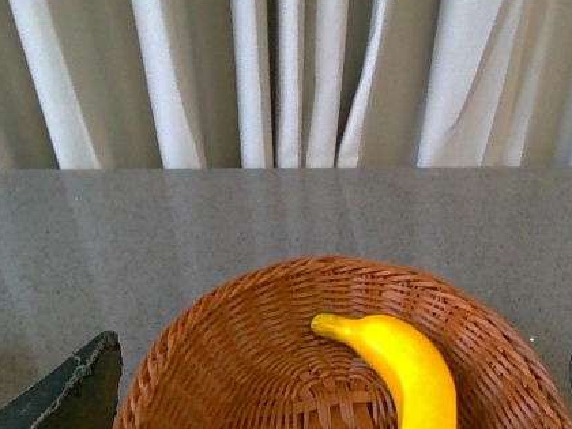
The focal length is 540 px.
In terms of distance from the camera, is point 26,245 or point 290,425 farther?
point 26,245

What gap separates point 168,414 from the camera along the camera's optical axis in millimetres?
310

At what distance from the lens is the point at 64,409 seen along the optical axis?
7.8 cm

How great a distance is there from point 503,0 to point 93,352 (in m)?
0.55

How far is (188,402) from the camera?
330mm

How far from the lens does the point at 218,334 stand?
1.192ft

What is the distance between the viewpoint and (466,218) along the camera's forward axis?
56.0 cm

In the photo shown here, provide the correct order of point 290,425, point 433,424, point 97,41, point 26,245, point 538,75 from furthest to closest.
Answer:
1. point 97,41
2. point 538,75
3. point 26,245
4. point 290,425
5. point 433,424

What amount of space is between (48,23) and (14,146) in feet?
0.64

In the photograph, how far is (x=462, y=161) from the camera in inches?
25.51

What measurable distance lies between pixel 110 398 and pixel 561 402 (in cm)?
26.9

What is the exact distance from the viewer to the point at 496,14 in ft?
1.74

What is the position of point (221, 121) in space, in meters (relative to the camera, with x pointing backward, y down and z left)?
(-0.681, -0.115, 0.080)

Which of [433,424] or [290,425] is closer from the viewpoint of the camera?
[433,424]

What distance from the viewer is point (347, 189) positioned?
62.1 centimetres

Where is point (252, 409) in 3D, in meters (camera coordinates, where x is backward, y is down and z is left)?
(-0.351, 0.127, 0.022)

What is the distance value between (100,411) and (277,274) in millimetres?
298

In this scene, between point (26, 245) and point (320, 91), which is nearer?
point (26, 245)

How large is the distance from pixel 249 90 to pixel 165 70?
96 millimetres

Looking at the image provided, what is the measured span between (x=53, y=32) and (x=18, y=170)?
0.19 meters

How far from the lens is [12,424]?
0.239 feet

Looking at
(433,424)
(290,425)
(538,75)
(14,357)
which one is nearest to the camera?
(433,424)

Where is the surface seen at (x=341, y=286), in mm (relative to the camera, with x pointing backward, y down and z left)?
(-392, 52, -40)
